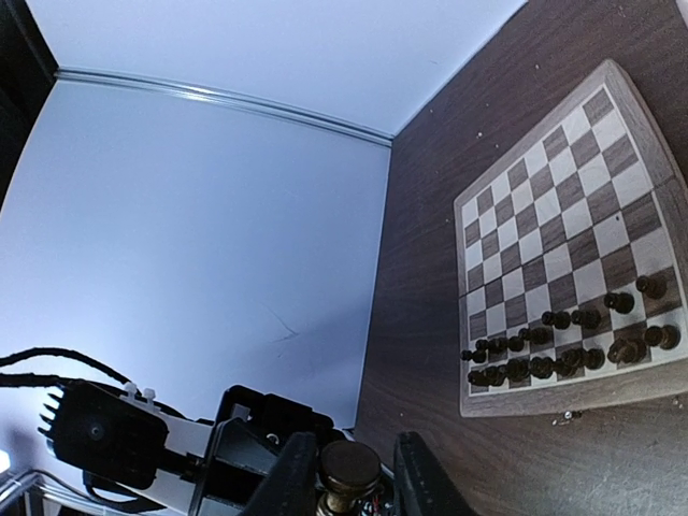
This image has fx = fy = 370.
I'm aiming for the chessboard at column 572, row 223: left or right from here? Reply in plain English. Relative to the gripper, the chessboard is on the right.
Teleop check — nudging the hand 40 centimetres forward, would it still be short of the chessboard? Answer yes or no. No.
